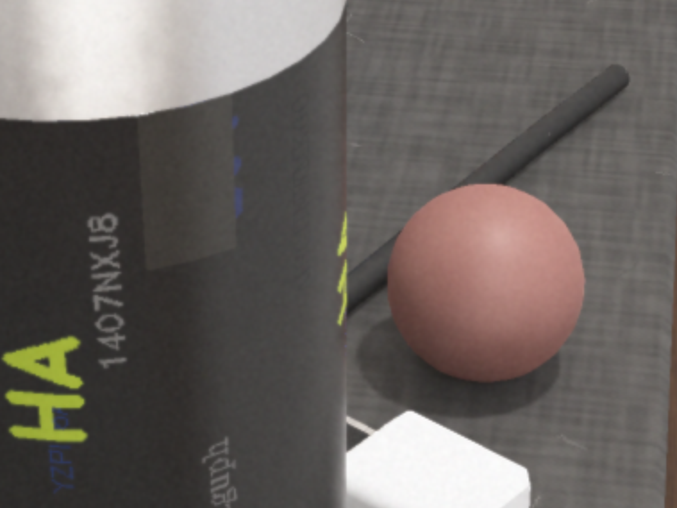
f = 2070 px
The surface at [465, 201] to the plug seen at [431, 505], how far, in inches? Return JSON.
Answer: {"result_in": 2.7}
Give the depth of the surface at [231, 342] relative to the camera. In inches, please. Return JSON.
Answer: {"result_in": 10.1}
Would you say the plug seen at [431, 505] or the surface at [138, 274] is farther from the camera? Return JSON.
Answer: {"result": "plug seen at [431, 505]"}
Estimate the distance that separates the ball seen at [484, 283] and the surface at [567, 333]. In inches, please. Return JSON.
Answer: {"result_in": 0.9}
Based on this photo, what's the distance between the surface at [249, 40] and the surface at [534, 249], in inches? Return JSON.
Answer: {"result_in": 6.1}
Roughly how much farther back than the surface at [249, 40] is the ball seen at [484, 283], in inches? Return JSON.
Answer: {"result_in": 5.6}
Please compare the surface at [465, 201] and the surface at [0, 301] and say which is nearer to the camera. Return JSON.
Answer: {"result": "surface at [0, 301]"}
Tell me the distance from the viewpoint to the surface at [567, 333]. In inches, please. Return JSON.
Answer: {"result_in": 15.5}
